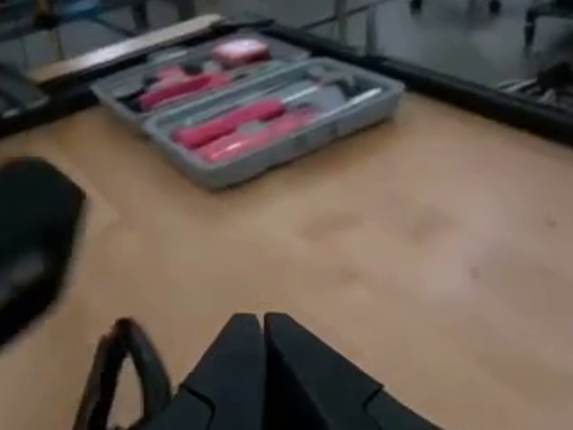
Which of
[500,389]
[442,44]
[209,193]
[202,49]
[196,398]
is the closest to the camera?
[196,398]

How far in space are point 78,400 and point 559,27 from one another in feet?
10.43

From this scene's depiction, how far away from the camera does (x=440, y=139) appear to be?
1.619 ft

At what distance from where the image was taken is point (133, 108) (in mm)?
562

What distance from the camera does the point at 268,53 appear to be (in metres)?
0.64

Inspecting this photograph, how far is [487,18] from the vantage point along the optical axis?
10.533 ft

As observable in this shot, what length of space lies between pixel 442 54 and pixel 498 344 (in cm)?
273.9

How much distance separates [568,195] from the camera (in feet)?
1.37

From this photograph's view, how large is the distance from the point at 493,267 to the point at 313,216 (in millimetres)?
120

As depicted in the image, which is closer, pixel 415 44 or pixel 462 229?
pixel 462 229

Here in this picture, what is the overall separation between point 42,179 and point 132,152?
1.223ft

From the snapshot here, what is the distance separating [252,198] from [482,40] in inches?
110.05

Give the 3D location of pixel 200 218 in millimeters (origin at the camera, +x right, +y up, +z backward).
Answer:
(-64, -3, -425)

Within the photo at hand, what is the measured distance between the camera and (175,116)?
1.721 feet

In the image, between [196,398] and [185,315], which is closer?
[196,398]

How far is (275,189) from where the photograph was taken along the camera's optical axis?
45.0 centimetres

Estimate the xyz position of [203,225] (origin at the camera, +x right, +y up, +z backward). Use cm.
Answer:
(-6.0, -0.8, -41.8)

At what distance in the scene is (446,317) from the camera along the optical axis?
32.9 cm

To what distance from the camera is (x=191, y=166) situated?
45.5 centimetres

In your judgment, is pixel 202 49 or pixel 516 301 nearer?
pixel 516 301

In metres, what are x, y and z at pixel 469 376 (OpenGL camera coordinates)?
(0.087, -0.078, -0.294)

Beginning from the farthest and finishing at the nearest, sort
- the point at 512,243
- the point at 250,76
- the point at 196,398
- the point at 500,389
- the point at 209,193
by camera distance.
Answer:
the point at 250,76 > the point at 209,193 > the point at 512,243 > the point at 500,389 > the point at 196,398

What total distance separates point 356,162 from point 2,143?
35.6 centimetres
